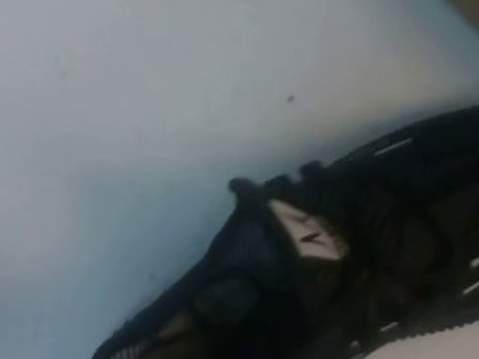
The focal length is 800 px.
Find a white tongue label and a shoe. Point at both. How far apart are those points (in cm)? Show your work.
White tongue label: at (316, 241), depth ≈ 33.6 cm
Shoe: at (413, 237), depth ≈ 34.7 cm
Difference in the image plane ≈ 4.3 cm
Depth difference = 34.7 − 33.6 = 1.1 cm
Straight-line distance = √(difference in the image plane² + depth difference²) = √(4.3² + 1.1²) = 4.4 cm
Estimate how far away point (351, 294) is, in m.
0.333
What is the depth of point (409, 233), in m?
0.347
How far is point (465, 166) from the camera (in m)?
0.363
